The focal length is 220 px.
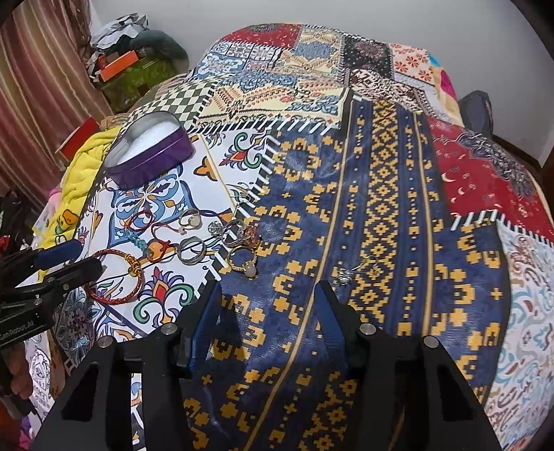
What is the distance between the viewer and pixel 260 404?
84 mm

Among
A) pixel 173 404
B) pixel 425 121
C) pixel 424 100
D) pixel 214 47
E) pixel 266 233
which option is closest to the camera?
pixel 173 404

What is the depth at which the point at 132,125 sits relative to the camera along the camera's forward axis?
0.703 feet

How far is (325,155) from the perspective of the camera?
182 millimetres

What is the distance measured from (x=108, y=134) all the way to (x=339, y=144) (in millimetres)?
551

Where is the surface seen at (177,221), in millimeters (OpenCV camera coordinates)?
(-80, -4, 167)

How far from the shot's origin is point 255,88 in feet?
0.75

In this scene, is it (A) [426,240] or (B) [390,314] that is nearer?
(B) [390,314]

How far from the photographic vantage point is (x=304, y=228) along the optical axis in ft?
0.51

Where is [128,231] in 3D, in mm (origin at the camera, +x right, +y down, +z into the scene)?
(-128, 5, 163)

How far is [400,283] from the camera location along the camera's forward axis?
0.11 meters

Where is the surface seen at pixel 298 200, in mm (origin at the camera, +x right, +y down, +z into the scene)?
(17, -19, 169)

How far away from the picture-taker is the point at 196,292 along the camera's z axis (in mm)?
133

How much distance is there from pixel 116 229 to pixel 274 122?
17.7 centimetres

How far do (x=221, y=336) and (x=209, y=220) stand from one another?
8.7 centimetres

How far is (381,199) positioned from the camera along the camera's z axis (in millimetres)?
159

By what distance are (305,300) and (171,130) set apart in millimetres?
210

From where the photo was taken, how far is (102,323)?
113 millimetres

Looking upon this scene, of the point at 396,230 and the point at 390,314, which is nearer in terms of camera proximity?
the point at 390,314

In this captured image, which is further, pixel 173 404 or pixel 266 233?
pixel 266 233

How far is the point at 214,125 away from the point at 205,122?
0.71 inches

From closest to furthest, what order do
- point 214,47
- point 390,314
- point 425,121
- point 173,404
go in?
point 173,404, point 390,314, point 425,121, point 214,47

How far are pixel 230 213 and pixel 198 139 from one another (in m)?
0.12
